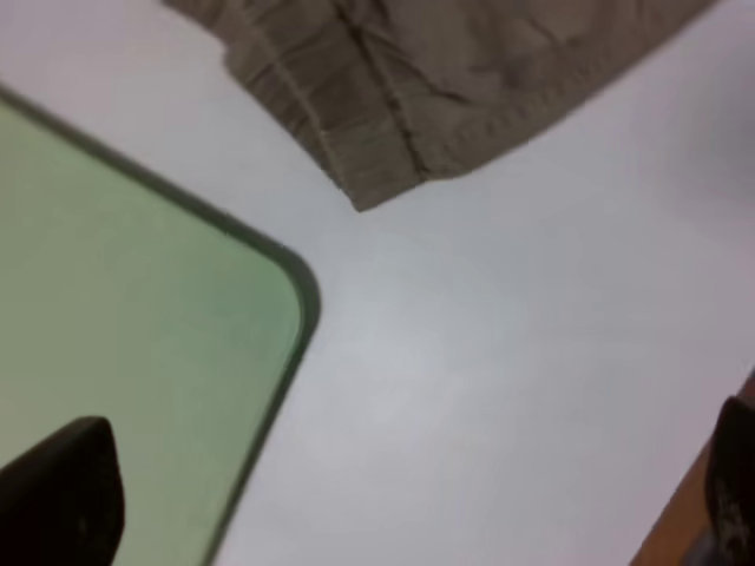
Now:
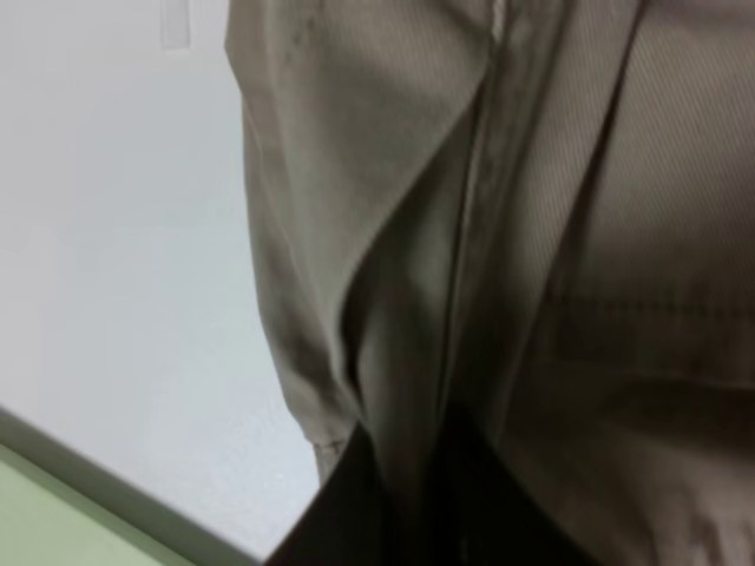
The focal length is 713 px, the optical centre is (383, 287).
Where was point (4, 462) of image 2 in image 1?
out of view
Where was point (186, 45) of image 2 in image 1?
out of view
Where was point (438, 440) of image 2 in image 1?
on the gripper
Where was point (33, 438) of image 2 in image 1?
out of view
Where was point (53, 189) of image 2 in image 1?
out of view
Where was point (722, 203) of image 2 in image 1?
out of view
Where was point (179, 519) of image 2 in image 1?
[69, 136]
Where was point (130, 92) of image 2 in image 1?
out of view
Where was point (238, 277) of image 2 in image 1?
out of view
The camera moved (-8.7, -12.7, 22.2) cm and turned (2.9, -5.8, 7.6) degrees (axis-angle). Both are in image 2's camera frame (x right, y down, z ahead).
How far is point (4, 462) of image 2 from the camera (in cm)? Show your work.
Match in image 1: out of view, so can't triangulate
Depth ≈ 27.2 cm
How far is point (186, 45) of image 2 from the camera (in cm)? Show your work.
Match in image 1: out of view, so can't triangulate
Depth ≈ 22.9 cm
